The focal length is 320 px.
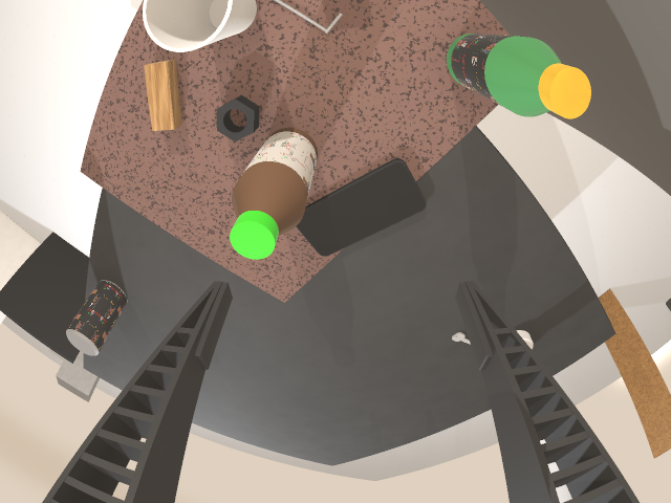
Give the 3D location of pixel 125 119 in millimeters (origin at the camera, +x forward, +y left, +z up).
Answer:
(292, 242, 152)

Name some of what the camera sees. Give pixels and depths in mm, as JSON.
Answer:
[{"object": "phone", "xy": [362, 208], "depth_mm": 349}, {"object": "hex key", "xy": [308, 19], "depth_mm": 234}, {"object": "nut", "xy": [231, 127], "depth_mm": 293}, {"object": "bottle", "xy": [273, 192], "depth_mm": 211}, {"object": "block", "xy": [163, 95], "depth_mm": 260}, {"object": "cup", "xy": [195, 21], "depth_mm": 208}]

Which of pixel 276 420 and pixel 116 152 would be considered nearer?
pixel 116 152

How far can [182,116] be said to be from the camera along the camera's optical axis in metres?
0.294

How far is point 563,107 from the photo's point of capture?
0.130 meters

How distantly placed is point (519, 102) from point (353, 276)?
30.5 centimetres

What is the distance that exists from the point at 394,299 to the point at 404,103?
0.270 m

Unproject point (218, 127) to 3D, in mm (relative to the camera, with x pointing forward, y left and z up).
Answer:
(283, 115, 122)

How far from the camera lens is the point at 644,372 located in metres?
1.197

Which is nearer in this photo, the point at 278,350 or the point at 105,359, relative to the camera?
the point at 278,350

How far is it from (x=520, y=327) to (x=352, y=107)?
46.0cm

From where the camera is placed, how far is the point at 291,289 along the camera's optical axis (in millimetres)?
443

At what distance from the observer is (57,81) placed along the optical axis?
98.9cm

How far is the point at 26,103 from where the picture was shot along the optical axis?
3.364 feet

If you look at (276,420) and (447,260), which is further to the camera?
(276,420)

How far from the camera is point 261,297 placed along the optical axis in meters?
0.457

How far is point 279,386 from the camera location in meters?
0.627

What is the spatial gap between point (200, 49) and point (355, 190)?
0.220m
